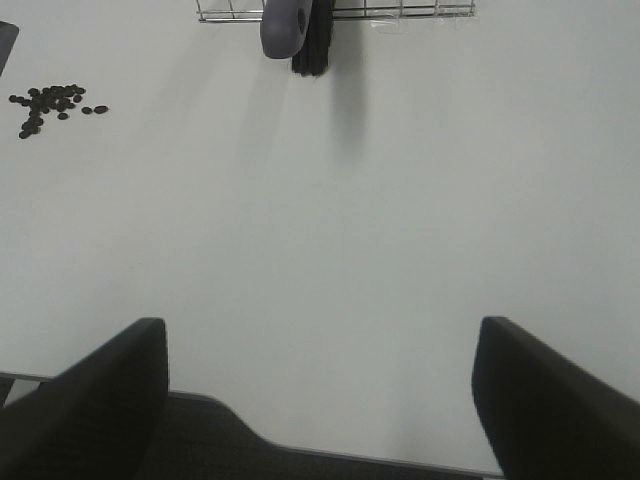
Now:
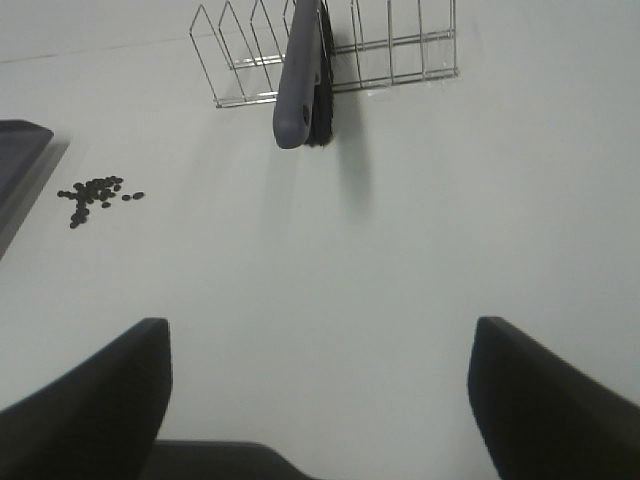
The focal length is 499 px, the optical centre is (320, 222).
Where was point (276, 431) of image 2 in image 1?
[233, 382]
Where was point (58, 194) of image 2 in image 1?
[10, 99]
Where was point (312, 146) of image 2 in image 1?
[303, 75]
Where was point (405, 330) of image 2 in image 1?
[388, 285]
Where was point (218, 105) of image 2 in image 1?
[201, 18]
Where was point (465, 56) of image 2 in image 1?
out of view
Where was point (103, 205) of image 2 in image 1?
[60, 116]
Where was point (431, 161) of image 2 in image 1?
[435, 104]
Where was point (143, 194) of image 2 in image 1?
[106, 108]
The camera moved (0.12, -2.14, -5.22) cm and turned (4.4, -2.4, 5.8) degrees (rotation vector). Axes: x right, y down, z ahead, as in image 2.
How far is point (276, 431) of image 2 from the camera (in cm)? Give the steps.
Same point in image 1: (233, 382)
Lens distortion: small
Corrected for the turn = (233, 382) rotated by (-4.4, 2.4, -5.8) degrees = (271, 431)
Parallax in x = 271 − 276 = -5 px, too small to triangulate
Depth by eye ≈ 38.6 cm
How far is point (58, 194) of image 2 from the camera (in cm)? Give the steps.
Same point in image 1: (10, 99)
Lens distortion: small
Corrected for the turn = (10, 99) rotated by (-4.4, 2.4, -5.8) degrees = (34, 171)
Parallax in x = 34 − 58 = -24 px
Pixels from centre = 34 − 320 = -286 px
Depth = (focal length × move right − pixels from centre × move ahead) ÷ parallax = (499 × 0.12 − (-286) × (-5.22)) ÷ (-24) = (59.88 − 1492.92) ÷ (-24) = -1433.04 ÷ (-24) = 59.7 cm
